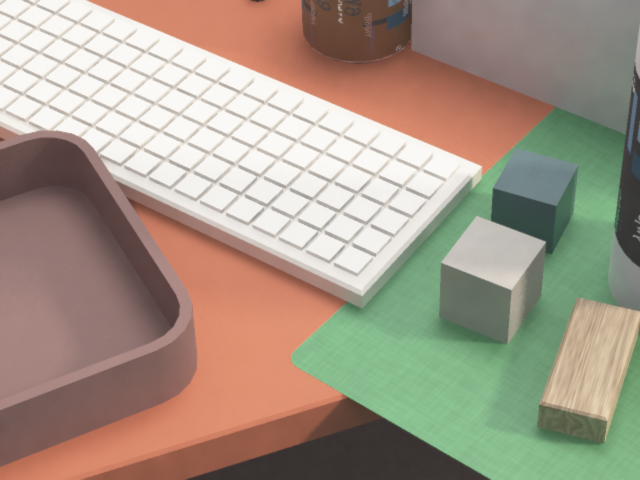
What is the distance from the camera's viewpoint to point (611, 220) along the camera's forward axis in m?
1.06

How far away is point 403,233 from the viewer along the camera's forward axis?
3.392ft

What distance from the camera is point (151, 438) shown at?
946 millimetres

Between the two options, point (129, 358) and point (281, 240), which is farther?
point (281, 240)

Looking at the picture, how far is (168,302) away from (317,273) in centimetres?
8.8

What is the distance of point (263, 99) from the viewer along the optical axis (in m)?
1.12

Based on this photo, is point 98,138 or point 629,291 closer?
point 629,291

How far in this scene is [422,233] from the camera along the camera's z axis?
1040 millimetres

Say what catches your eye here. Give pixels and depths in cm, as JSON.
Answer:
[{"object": "keyboard", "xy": [228, 145], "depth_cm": 108.9}, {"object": "block", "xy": [589, 370], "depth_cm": 94.6}]

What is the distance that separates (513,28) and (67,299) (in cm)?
32.6

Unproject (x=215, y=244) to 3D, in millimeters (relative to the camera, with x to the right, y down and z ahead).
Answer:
(-61, 3, 1051)

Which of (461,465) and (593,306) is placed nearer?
(593,306)

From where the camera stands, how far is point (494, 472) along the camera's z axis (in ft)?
3.03

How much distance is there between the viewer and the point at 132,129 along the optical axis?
1.10 metres

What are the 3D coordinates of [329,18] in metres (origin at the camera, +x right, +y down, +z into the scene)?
(0.006, -0.141, 1.147)

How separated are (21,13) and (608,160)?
1.311 ft

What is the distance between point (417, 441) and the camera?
1.88 metres

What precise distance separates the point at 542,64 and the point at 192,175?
0.23 metres
